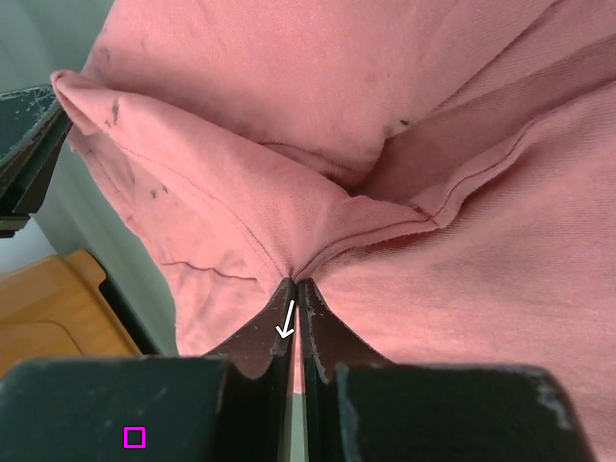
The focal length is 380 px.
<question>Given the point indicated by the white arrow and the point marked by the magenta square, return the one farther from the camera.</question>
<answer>The point indicated by the white arrow sits farther back.</answer>
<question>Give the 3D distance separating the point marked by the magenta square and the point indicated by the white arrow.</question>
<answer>roughly 6.1cm</answer>
